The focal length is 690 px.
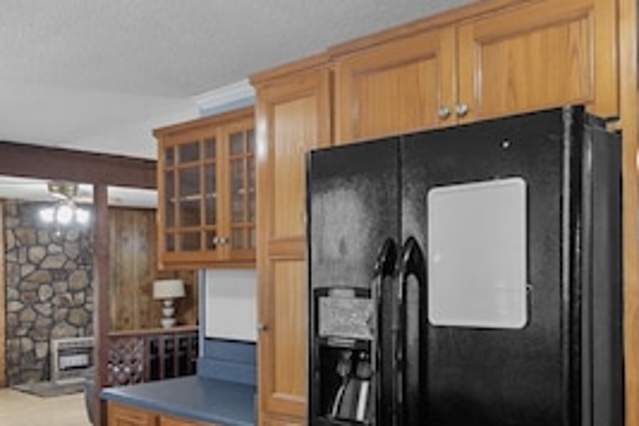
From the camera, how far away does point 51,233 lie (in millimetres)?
9195

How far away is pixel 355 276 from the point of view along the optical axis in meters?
2.10

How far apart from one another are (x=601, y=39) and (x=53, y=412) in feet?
22.7

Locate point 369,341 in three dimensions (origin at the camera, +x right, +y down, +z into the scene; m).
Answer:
(0.15, 0.38, 2.04)

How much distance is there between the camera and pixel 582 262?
1.63 metres

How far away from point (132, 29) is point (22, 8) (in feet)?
1.47

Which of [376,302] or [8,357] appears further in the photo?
[8,357]

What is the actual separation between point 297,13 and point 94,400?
4420 millimetres

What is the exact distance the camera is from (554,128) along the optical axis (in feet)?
5.46

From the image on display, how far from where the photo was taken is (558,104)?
186 cm

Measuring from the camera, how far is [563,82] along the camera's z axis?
6.07 feet

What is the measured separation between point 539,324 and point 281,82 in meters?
1.45

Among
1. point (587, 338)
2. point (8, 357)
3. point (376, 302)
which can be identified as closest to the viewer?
point (587, 338)

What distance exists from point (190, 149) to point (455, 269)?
2.26m

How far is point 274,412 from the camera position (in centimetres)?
256

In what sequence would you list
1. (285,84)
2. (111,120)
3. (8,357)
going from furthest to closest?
1. (8,357)
2. (111,120)
3. (285,84)

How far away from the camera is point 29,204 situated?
8.99 m

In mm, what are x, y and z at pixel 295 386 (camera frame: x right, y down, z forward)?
(-85, 637, 2491)

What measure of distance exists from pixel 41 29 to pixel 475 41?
77.4 inches

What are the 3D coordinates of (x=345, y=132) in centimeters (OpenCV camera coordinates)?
(9, -26, 238)

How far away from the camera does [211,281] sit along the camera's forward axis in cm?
405

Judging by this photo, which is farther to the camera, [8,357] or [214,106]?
[8,357]

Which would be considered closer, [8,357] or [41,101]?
[41,101]
